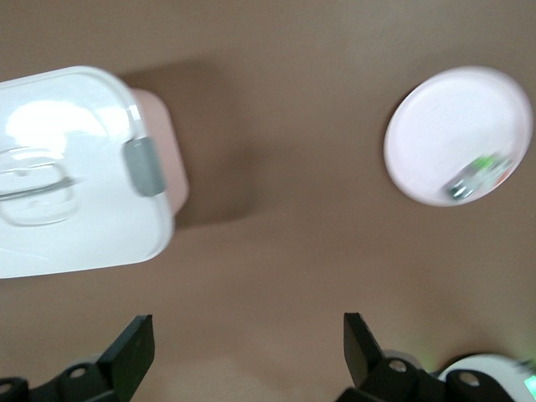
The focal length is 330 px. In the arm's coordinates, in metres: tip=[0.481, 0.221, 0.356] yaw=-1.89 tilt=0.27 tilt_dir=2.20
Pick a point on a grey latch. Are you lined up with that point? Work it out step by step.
Grey latch: at (142, 159)
Going straight down, the gripper lands at: (297, 164)
Gap right in the image ≈ -0.164 m
Gap up in the image ≈ 0.037 m
Image right, in the arm's axes = (cos(yaw), sin(yaw)) = (cos(-1.89), sin(-1.89)) = (-0.314, -0.949)
Image up, in the arm's axes = (-sin(yaw), cos(yaw)) = (0.949, -0.314)
Move = gap right × image right + gap up × image up = -0.164 × (-0.314, -0.949) + 0.037 × (0.949, -0.314) = (0.087, 0.144) m
New position = tip + move = (0.481, 0.221) + (0.087, 0.144) = (0.568, 0.365) m
Length of the move = √(0.087² + 0.144²) = 0.168 m
Lined up (within 0.02 m)? 0.168 ≥ 0.02, so no
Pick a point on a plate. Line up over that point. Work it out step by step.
Plate: at (467, 113)
Going straight down, the gripper lands at: (297, 164)
Gap right in the image ≈ 0.234 m
Gap up in the image ≈ 0.077 m
Image right, in the arm's axes = (cos(yaw), sin(yaw)) = (cos(-1.89), sin(-1.89)) = (-0.314, -0.949)
Image up, in the arm's axes = (-sin(yaw), cos(yaw)) = (0.949, -0.314)
Move = gap right × image right + gap up × image up = 0.234 × (-0.314, -0.949) + 0.077 × (0.949, -0.314) = (0.000, -0.246) m
New position = tip + move = (0.481, 0.221) + (0.000, -0.246) = (0.481, -0.025) m
Length of the move = √(0.000² + (-0.246)²) = 0.246 m
Lined up already (within 0.02 m)? 0.246 ≥ 0.02, so no
